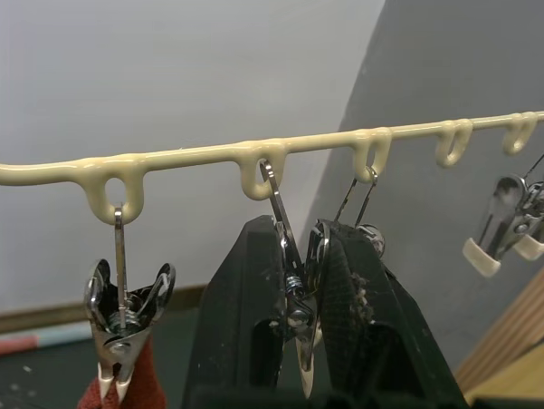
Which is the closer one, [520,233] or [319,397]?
[319,397]

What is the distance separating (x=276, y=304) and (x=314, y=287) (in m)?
0.025

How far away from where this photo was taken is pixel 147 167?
0.099 metres

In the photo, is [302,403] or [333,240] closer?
[302,403]

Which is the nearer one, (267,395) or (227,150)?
(267,395)

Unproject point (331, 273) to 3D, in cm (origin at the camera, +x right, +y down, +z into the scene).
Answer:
(1.3, 1.5, 8.0)

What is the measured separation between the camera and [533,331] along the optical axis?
411 mm

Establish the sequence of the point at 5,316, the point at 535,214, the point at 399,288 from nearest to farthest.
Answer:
the point at 399,288 → the point at 535,214 → the point at 5,316

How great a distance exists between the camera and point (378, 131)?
0.405 ft

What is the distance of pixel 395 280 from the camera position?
7.5cm

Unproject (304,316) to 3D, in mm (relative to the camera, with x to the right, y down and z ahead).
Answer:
(8, 29, 91)

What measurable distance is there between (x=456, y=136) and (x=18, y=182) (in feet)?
0.508

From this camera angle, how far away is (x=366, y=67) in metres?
0.891

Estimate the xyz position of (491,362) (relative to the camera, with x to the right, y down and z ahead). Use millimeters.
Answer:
(271, 195, 434)

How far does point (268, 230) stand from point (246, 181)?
25 millimetres

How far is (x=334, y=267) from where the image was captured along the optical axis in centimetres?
7.9

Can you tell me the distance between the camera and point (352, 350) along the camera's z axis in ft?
0.216

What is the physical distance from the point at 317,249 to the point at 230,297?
0.031m

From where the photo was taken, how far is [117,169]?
0.093 m

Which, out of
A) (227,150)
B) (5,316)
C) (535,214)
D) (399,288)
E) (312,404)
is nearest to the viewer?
(312,404)

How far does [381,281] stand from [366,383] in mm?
20

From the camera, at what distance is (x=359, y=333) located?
0.064 meters
